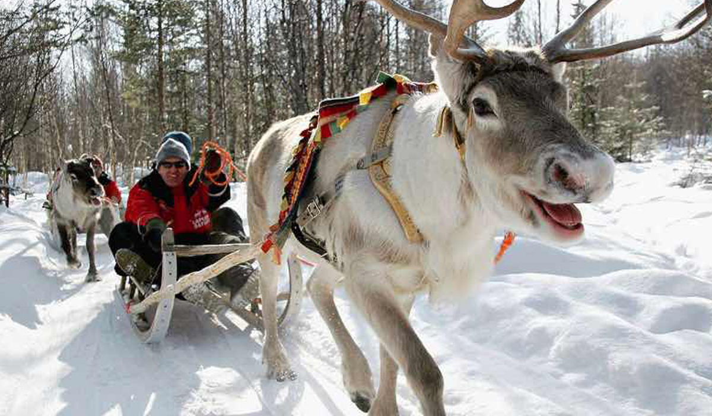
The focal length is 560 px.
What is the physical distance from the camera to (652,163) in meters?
29.1

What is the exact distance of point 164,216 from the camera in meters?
5.33

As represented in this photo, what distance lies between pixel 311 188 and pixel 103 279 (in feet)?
16.2

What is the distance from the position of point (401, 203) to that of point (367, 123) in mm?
664

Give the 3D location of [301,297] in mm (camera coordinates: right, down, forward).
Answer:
(-467, 760, 4762)

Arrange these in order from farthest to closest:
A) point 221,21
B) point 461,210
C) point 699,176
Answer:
point 221,21, point 699,176, point 461,210

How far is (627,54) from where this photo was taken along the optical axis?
4956 centimetres

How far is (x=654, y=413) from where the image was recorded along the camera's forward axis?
8.96 feet

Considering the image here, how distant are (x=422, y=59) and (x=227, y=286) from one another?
22503mm

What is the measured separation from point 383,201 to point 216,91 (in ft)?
94.8

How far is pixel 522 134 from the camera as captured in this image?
1910 mm

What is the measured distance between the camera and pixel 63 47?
14.9 metres

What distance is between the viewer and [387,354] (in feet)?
10.2

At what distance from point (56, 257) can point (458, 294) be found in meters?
7.79

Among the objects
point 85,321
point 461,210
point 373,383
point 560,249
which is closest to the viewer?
point 461,210

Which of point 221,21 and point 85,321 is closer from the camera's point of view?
point 85,321

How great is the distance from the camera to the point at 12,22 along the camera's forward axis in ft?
36.8

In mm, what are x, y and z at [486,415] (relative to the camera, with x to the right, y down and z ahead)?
(691, 1095, 2955)

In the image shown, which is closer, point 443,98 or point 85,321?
point 443,98

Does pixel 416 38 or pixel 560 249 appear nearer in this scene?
pixel 560 249

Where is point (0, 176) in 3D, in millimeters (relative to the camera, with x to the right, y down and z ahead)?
(-8738, -765, 13742)

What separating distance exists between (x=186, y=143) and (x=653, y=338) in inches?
185

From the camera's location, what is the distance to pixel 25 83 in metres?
13.0
